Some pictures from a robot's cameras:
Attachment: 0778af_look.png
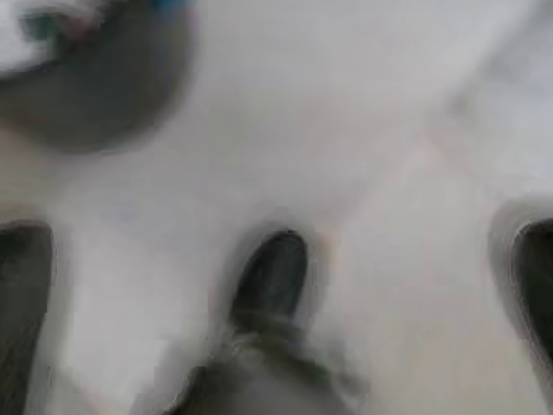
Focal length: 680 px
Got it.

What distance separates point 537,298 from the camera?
100 mm
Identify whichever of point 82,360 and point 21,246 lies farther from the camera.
Point 82,360
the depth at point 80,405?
621 mm
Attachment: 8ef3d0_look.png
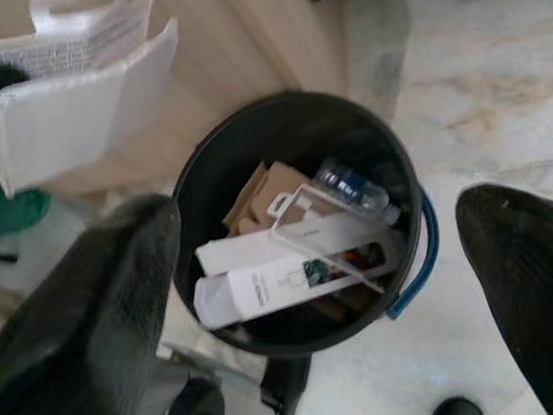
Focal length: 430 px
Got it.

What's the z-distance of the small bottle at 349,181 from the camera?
584 mm
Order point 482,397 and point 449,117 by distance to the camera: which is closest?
Point 482,397
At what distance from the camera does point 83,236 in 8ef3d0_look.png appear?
76 mm
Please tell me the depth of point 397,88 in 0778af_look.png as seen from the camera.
646 mm
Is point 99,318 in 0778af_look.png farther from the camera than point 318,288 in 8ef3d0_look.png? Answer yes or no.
Yes
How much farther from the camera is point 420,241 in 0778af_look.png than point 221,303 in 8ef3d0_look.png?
134 mm
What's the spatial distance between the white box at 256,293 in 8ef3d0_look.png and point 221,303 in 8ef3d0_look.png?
48 mm
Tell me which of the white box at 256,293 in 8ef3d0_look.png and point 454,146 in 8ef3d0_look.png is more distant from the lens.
Point 454,146 in 8ef3d0_look.png
